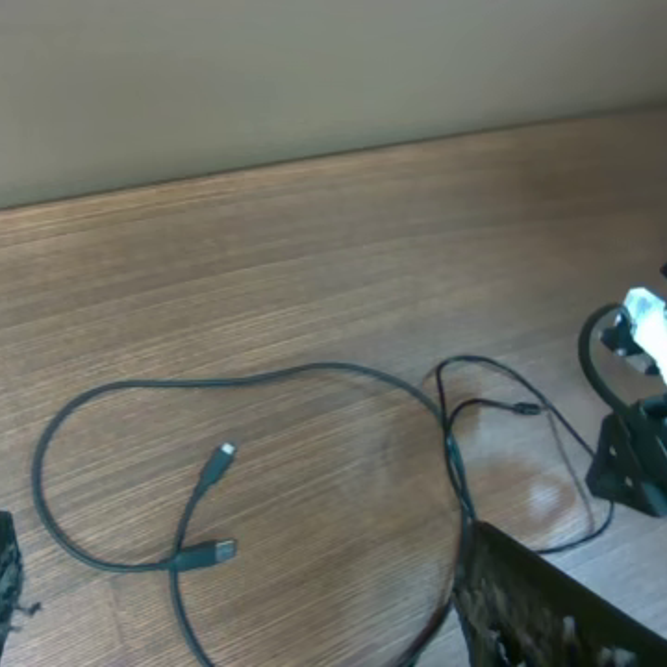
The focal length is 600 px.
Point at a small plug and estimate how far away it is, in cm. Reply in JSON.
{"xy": [204, 554], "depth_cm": 38.1}
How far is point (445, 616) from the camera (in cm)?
40.7
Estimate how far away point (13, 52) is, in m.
0.361
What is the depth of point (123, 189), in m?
0.500
